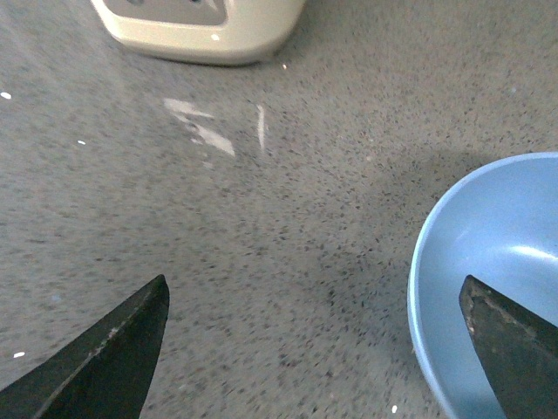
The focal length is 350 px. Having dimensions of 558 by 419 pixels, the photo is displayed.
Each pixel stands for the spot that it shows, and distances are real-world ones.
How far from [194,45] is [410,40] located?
170 mm

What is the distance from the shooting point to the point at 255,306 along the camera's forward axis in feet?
0.61

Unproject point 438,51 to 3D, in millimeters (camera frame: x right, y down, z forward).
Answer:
(125, -128, 271)

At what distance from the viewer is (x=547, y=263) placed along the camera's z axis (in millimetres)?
183

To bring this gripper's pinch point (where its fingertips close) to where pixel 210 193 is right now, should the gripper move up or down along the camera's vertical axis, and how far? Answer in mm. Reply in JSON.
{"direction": "up", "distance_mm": 35}

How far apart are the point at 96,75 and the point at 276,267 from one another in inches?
8.79

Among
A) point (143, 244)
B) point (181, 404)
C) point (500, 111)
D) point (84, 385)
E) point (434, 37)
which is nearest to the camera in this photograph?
point (84, 385)

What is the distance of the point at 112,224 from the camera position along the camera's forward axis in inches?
8.46

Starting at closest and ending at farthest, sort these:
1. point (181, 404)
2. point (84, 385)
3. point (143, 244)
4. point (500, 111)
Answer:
1. point (84, 385)
2. point (181, 404)
3. point (143, 244)
4. point (500, 111)

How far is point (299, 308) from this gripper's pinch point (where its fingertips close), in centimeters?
8.7

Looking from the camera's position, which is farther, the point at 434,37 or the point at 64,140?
the point at 434,37

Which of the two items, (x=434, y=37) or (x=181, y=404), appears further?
(x=434, y=37)

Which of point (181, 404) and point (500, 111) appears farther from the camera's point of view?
point (500, 111)

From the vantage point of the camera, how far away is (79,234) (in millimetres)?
213

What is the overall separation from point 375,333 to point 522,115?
18.4 cm

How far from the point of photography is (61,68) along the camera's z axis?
0.948ft

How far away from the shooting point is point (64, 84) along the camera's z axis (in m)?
0.28

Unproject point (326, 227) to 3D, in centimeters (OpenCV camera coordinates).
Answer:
(2.8, 0.7, 20.6)

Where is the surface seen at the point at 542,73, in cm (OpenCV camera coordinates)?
(19.4, -10.3, 25.3)

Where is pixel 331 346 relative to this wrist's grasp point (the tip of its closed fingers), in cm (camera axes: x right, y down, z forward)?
(1.8, 4.5, 7.3)

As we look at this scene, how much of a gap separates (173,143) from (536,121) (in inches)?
9.77

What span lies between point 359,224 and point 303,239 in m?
0.03

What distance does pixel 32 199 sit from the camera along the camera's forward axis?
0.748ft

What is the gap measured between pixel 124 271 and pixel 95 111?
0.449 feet

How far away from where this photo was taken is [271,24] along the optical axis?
0.23 meters

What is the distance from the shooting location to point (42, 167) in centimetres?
24.0

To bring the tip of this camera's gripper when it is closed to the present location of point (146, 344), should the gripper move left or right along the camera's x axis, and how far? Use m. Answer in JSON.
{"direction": "left", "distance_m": 0.042}
